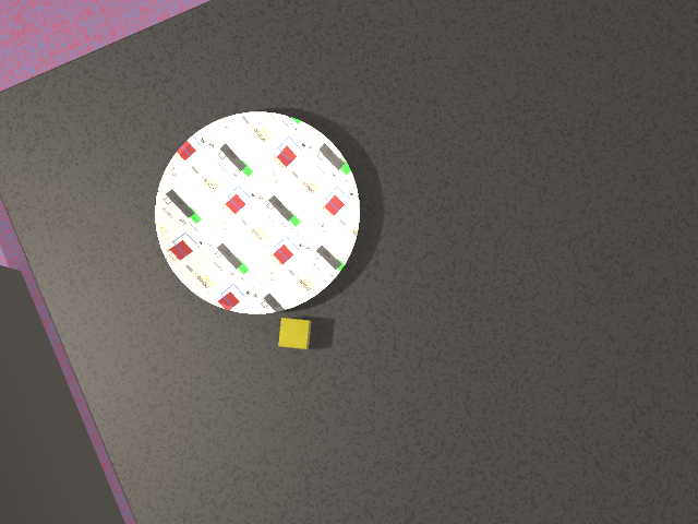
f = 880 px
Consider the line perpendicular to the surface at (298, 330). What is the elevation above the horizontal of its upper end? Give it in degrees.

90°

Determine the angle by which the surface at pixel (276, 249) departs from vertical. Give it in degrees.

90°

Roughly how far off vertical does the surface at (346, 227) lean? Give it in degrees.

54°

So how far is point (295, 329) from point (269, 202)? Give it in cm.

14 cm

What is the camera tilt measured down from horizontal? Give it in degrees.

84°

